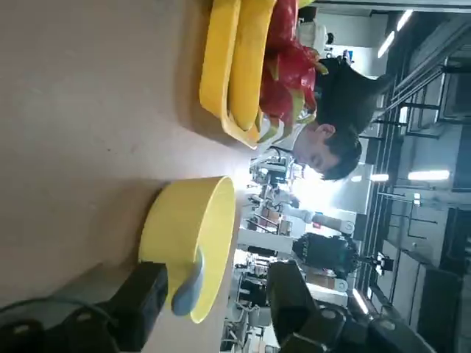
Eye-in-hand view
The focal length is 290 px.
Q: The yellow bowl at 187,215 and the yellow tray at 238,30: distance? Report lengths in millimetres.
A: 211mm.
